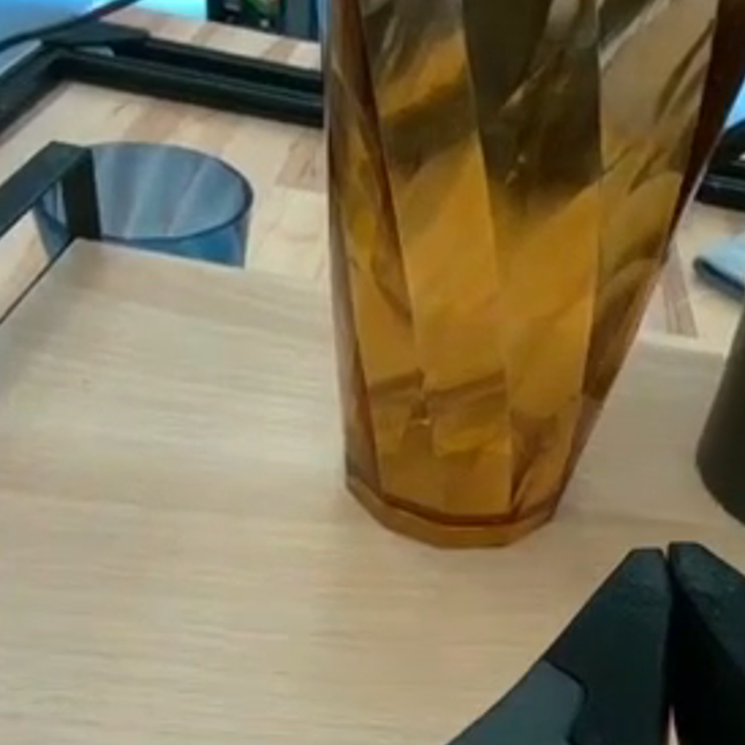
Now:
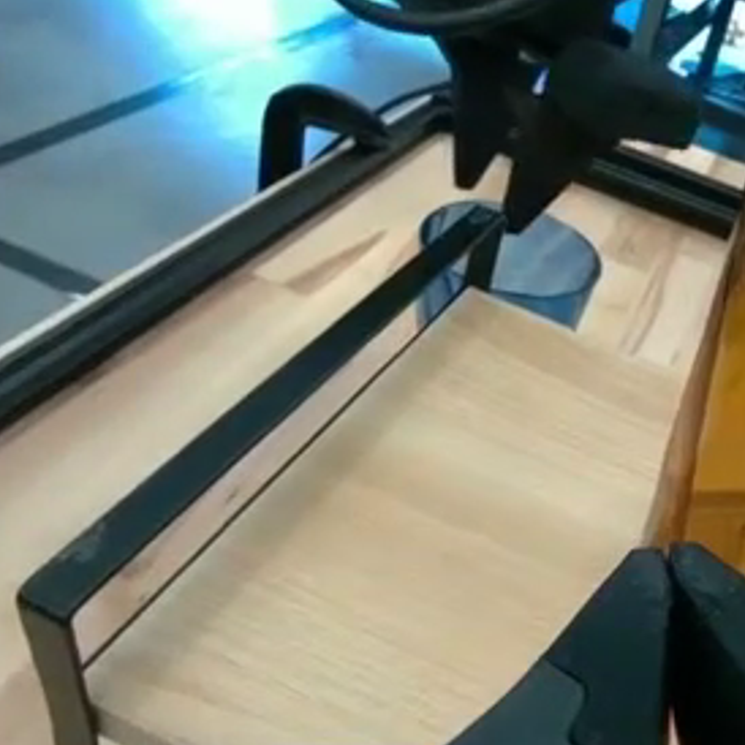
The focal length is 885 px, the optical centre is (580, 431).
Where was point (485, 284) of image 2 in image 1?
[95, 232]
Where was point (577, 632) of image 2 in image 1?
on the gripper
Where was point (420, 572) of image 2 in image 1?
[50, 561]
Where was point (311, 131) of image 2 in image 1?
out of view
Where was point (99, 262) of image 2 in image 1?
out of view
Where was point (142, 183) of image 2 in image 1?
out of view
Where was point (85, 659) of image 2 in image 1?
out of view
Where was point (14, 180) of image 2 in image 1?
out of view
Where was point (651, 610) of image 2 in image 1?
on the gripper
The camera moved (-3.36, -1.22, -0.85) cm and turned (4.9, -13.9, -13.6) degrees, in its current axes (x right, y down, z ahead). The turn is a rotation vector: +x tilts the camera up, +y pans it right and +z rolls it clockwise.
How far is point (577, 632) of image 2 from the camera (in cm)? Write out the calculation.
Same point in image 1: it moves with the camera, so can't triangulate
Depth by eye ≈ 8.1 cm
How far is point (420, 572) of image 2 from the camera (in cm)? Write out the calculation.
Same point in image 1: (50, 561)
Lens distortion: small
Corrected for the turn = (50, 561) rotated by (-4.9, 13.9, 13.6) degrees = (282, 528)
Disparity in x = 282 - 420 = -138 px
Pixels from centre = 282 - 580 = -298 px
Depth = (focal length × move right - pixels from centre × move ahead) / disparity = (885 × (-3.36) - (-298) × (-0.85)) / (-138) = (-2973.6 - 253.3) / (-138) = -3226.9 / (-138) = 23.4 cm
